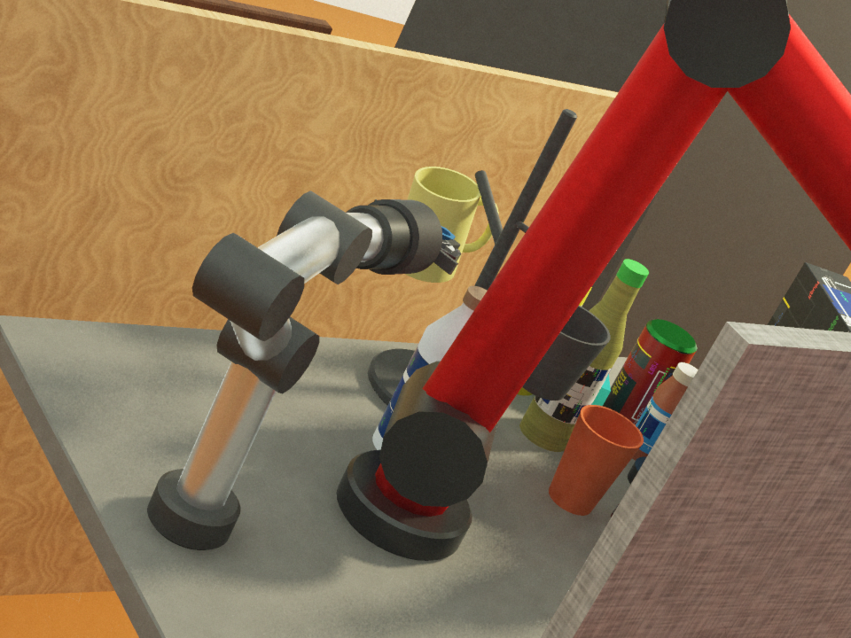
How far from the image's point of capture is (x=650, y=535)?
965 millimetres

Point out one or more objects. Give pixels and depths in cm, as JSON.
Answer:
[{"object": "bottle", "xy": [563, 414], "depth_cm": 188.6}]

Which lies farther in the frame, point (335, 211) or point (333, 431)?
point (333, 431)

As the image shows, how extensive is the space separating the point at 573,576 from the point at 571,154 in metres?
0.750

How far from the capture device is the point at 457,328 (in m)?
1.691

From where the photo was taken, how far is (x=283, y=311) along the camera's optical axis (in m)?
1.309

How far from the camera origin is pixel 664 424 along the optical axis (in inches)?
76.73

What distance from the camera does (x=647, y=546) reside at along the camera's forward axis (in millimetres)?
970

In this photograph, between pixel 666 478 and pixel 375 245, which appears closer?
pixel 666 478

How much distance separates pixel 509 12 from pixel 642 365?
112.9 centimetres

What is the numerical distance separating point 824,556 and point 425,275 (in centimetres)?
85.1

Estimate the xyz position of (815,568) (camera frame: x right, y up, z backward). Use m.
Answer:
(0.247, -0.158, -1.083)

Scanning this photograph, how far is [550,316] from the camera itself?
151.8cm

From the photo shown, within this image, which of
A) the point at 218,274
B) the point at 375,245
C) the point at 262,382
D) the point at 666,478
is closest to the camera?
the point at 666,478

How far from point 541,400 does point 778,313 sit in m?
0.292

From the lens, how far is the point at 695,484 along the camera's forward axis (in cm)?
95.6

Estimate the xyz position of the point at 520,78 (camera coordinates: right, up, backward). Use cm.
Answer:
(12.0, 30.4, -216.3)

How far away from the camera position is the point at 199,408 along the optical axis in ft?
5.519
